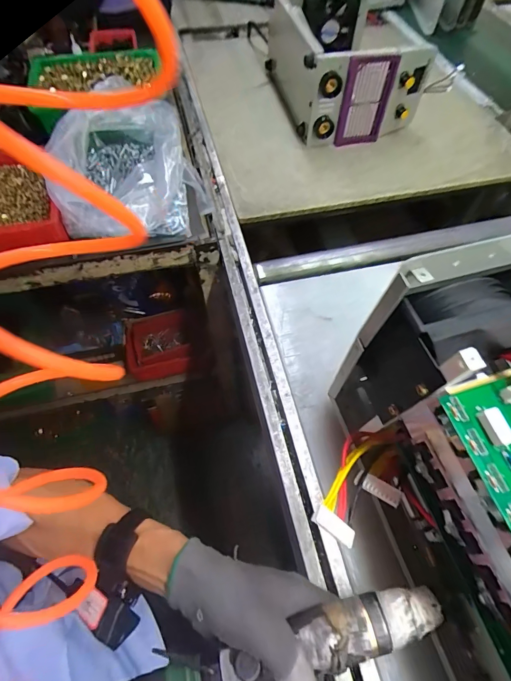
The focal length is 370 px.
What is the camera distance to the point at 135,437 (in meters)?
1.11

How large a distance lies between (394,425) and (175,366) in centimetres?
58.5

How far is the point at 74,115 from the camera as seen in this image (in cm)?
56.3

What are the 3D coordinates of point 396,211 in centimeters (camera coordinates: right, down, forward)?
(28.3, -25.9, 73.6)

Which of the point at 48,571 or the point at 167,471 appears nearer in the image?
the point at 48,571

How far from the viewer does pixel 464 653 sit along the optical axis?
0.933 feet

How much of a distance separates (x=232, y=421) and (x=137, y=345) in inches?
15.20

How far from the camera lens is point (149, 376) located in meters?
0.86

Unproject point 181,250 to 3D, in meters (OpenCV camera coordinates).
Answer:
(-0.115, -0.139, 0.567)

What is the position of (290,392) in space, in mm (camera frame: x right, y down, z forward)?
(44, 65, 458)

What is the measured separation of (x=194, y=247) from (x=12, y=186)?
0.31m

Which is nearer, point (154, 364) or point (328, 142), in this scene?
point (328, 142)

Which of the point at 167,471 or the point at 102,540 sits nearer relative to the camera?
the point at 102,540

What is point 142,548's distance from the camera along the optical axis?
13.04 inches

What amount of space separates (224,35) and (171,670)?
125.2cm

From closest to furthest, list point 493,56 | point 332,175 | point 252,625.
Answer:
point 252,625, point 332,175, point 493,56

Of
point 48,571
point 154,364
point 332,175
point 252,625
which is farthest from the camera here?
point 154,364

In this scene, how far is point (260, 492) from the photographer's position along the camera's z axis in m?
1.15

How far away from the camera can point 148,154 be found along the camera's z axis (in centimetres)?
66.1

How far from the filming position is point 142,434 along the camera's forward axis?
1.11 m

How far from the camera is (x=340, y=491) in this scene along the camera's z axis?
1.042 ft

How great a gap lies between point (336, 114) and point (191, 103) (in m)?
0.30

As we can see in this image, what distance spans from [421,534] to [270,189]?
0.57 m
